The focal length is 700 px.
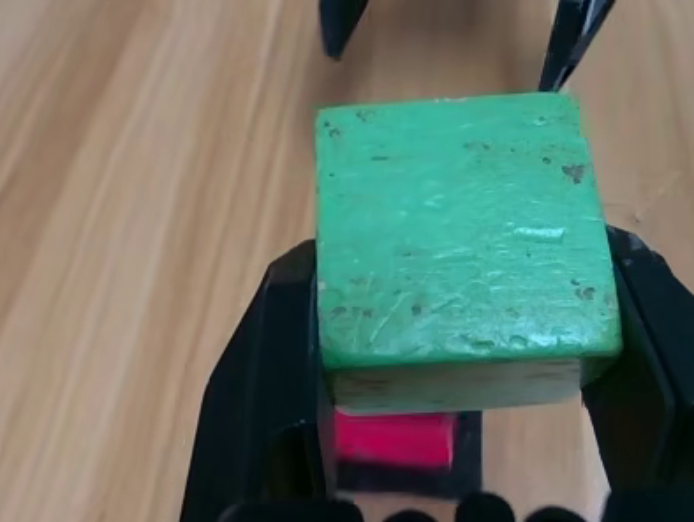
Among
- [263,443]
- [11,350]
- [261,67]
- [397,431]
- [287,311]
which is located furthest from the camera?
[261,67]

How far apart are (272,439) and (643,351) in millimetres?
48

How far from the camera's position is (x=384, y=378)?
0.103 meters

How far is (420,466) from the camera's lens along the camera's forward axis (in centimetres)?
22.4

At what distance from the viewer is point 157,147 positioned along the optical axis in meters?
0.313

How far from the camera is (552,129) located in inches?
4.29

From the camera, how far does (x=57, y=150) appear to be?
318mm

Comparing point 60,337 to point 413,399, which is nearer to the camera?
point 413,399

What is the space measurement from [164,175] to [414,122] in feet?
0.697

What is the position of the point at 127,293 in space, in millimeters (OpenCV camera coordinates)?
(-85, 12, 273)

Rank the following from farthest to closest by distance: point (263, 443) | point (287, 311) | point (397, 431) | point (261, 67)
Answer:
point (261, 67) → point (397, 431) → point (287, 311) → point (263, 443)

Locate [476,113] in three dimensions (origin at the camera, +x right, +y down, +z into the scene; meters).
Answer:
(0.021, -0.024, 0.111)

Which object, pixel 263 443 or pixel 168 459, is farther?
pixel 168 459

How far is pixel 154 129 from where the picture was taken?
319mm

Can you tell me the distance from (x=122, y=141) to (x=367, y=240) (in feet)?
0.797

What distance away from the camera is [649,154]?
0.923ft

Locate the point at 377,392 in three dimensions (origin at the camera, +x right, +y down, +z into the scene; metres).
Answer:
(0.005, 0.020, 0.111)

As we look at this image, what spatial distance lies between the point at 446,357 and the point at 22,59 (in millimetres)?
338

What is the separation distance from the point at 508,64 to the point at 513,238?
0.783 ft

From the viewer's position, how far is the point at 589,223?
4.03 inches

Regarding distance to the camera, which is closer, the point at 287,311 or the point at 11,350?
the point at 287,311

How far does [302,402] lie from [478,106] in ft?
0.186

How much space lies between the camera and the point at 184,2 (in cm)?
36.6
